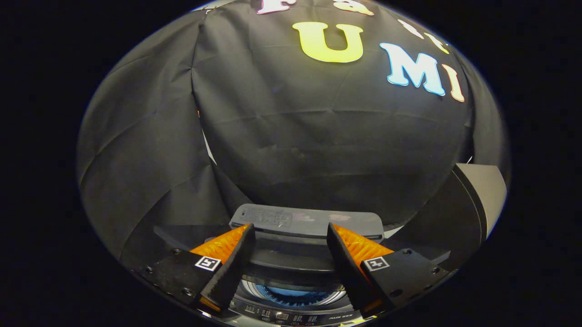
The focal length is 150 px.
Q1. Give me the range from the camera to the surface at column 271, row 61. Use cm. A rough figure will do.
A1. 37 cm

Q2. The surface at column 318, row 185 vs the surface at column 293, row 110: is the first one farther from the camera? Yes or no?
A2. Yes

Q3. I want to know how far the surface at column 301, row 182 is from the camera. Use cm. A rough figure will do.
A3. 61 cm

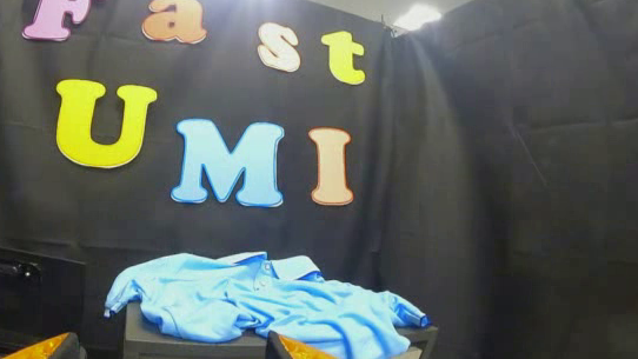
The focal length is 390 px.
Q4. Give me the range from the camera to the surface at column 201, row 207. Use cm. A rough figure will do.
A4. 117 cm

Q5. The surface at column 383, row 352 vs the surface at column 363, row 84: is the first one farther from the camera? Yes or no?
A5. No

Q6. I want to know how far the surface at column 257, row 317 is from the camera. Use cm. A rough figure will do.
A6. 40 cm

